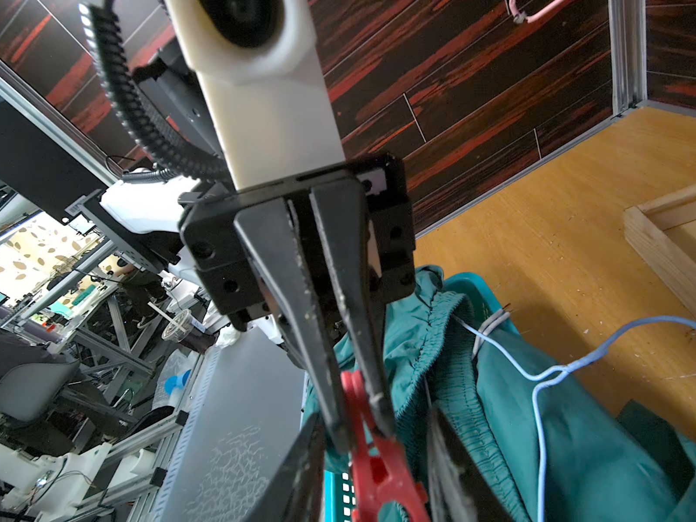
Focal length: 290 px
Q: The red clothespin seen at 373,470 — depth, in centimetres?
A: Its depth is about 8.8 cm.
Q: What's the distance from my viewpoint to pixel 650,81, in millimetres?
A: Pixel 650,81 sits about 551 mm away.
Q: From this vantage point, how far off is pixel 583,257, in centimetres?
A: I'd estimate 43.0 cm.
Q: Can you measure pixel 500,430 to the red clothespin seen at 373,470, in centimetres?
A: Around 20.6 cm.
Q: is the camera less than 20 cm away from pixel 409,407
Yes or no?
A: No.
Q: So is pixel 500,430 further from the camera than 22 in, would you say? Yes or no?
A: No.
